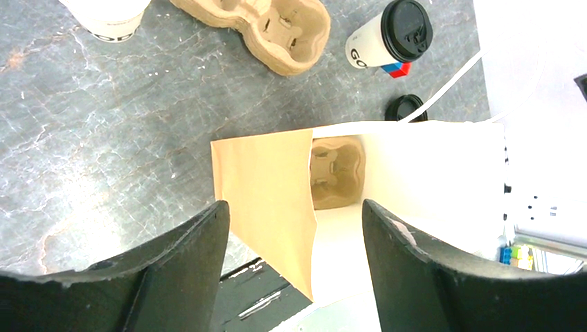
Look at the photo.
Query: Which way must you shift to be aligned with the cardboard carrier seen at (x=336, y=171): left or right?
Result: right
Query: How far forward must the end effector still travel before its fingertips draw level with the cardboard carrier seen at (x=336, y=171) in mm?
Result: roughly 220 millimetres
